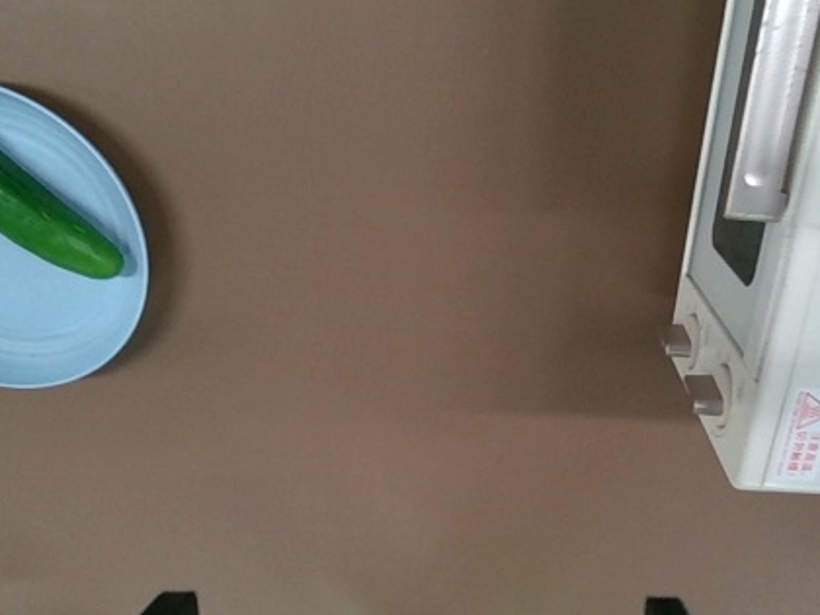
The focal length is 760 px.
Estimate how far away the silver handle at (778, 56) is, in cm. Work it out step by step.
True span ≈ 2.3 cm
Opposite edges: (755, 51), (808, 63)
Span in pixels = √((808 − 755)² + (63 − 51)²) = 54 px
Distance from the camera = focal length × true span ÷ span in pixels = 760 × 2.3 ÷ 54 = 32.4 cm
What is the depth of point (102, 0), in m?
0.480
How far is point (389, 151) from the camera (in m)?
0.523
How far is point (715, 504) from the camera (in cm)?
65.3
